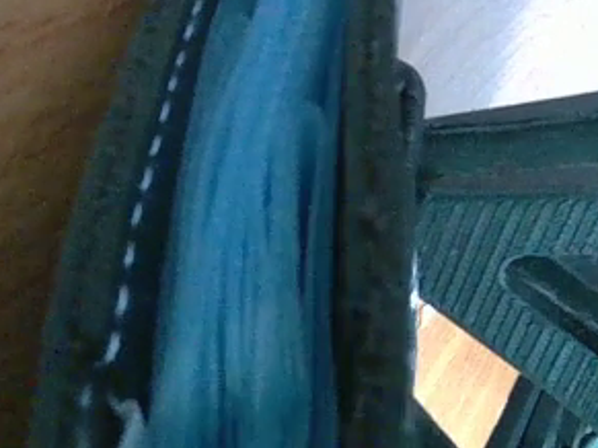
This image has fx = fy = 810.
Is point column 486, row 136 less than 2 inches away from where the picture was taken? Answer yes or no.
Answer: No.
Distance of point column 274, row 309 relative to point column 19, row 255, in inches? Round it.
Answer: Approx. 1 inch.
Estimate the true distance between point column 264, row 389 and point column 486, row 136. [inches] Round it.
Answer: Approx. 3 inches.
Find the distance between point column 455, row 247 and the camera. [inches] Round it.
Answer: Approx. 4 inches.
So how far away from us is point column 19, row 255 in this picture, in inches? Round it.
Answer: Approx. 3 inches.
More than 1 inch between the camera and point column 3, row 175? Answer yes or no.
Answer: Yes.
